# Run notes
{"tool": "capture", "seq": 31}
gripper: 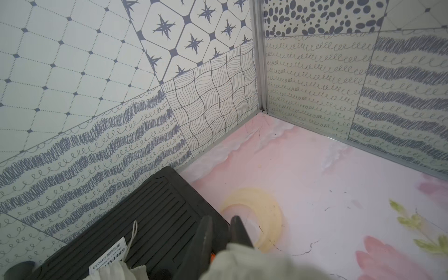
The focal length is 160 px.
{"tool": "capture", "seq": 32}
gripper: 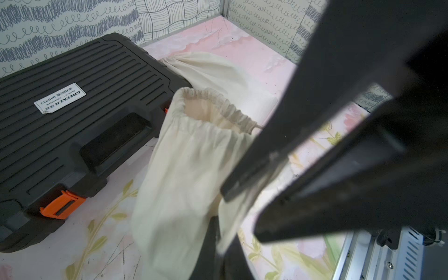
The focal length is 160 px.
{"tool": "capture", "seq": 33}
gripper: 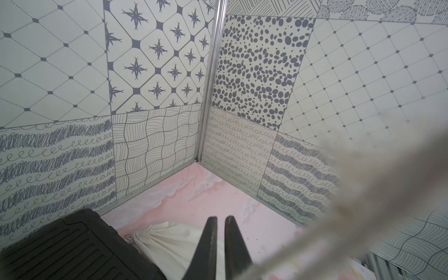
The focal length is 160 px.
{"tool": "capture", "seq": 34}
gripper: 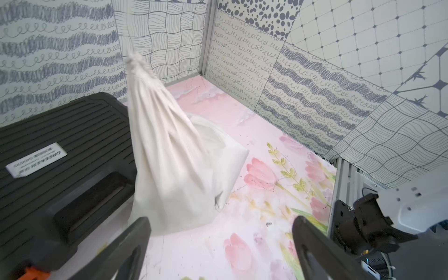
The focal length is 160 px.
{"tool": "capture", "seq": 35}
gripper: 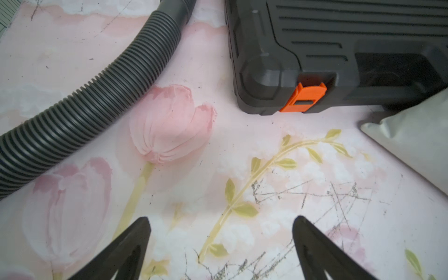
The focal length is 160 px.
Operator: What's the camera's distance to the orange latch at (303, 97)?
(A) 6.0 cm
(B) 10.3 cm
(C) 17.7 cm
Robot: C
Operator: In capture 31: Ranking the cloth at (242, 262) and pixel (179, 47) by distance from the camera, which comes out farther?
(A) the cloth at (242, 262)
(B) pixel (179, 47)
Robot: B
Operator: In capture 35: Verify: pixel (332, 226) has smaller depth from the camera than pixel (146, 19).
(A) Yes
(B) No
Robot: A
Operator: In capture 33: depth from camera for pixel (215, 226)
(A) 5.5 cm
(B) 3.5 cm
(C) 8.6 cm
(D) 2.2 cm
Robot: C
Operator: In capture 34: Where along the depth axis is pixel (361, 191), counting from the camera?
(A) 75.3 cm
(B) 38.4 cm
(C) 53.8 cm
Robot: C
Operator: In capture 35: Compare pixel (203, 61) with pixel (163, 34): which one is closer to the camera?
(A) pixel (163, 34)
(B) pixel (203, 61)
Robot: A
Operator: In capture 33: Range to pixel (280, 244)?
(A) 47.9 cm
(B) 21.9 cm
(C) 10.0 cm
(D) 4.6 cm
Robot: A
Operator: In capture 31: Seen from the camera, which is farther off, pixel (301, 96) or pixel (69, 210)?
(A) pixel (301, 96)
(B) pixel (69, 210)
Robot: A
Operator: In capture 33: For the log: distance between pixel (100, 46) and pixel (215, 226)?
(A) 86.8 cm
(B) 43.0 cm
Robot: B
